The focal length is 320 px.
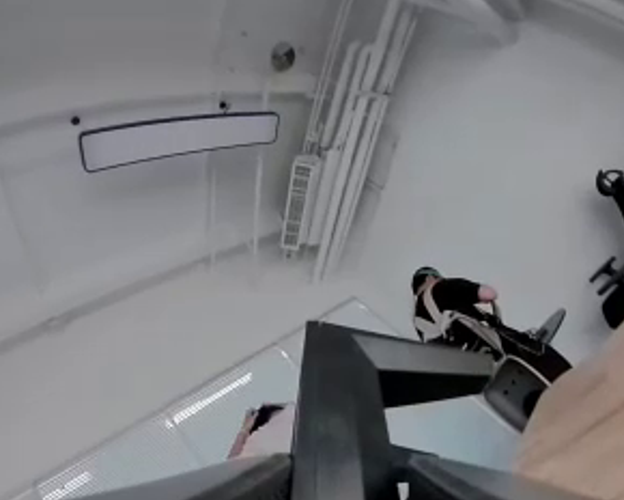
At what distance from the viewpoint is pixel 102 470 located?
5.755 ft

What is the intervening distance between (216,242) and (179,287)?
568 millimetres

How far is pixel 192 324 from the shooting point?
2824mm

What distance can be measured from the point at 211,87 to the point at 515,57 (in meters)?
2.229

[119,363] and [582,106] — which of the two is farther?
[119,363]

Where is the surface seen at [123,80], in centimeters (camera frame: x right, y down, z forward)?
(-122.2, -111.8, 192.3)

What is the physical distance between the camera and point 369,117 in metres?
2.676

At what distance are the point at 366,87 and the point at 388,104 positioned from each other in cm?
54.1

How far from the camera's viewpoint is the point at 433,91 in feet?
8.451

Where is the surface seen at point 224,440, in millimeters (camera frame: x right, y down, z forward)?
(-662, 1359, 2093)

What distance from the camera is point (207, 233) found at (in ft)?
10.179

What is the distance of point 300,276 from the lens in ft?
11.633

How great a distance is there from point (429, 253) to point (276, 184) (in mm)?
1647

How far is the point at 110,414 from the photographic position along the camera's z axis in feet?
6.781

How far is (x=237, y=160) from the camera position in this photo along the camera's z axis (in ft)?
9.450

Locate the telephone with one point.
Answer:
[265, 417]

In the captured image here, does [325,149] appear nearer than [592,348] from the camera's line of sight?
No

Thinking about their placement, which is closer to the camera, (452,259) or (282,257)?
(452,259)
